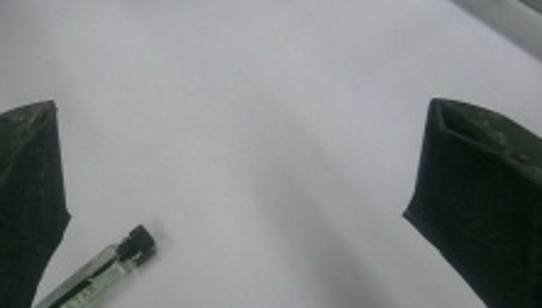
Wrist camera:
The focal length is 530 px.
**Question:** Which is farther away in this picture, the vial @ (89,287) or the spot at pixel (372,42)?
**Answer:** spot at pixel (372,42)

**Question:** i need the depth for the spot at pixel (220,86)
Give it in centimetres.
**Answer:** 19.4

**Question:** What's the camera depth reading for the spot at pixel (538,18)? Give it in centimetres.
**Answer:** 18.5

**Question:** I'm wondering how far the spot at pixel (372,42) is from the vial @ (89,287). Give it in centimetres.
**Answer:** 12.6

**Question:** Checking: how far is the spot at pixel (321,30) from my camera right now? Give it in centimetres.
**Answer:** 19.9

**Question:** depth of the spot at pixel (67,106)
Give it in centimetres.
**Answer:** 20.3

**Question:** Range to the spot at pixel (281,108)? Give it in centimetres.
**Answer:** 18.5

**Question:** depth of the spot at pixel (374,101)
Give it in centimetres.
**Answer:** 18.1

